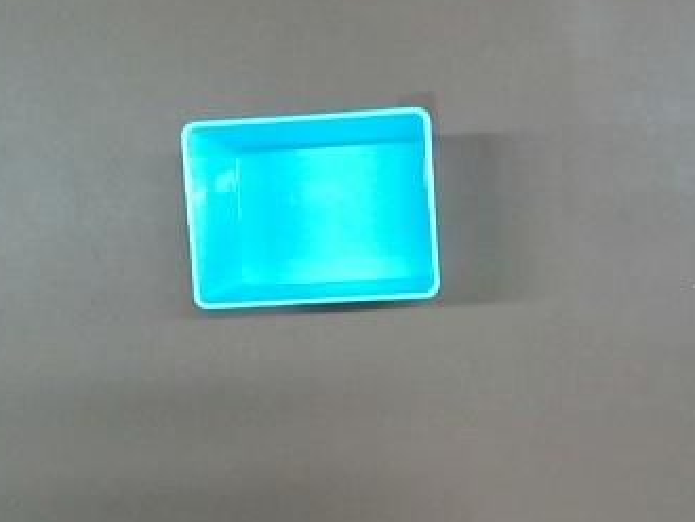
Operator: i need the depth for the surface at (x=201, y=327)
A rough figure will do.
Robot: I'd say 565 mm.
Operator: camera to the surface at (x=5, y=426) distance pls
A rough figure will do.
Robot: It's about 590 mm away.
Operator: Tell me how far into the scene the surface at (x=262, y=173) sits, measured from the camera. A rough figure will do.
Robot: Looks like 554 mm.
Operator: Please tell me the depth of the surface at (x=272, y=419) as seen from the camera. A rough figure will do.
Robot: Roughly 558 mm from the viewpoint.
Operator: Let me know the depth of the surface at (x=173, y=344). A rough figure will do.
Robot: The surface at (x=173, y=344) sits about 569 mm away.
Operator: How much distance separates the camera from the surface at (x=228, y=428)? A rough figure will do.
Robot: That's 564 mm.
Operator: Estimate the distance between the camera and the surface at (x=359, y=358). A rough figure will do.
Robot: Depth: 547 mm.
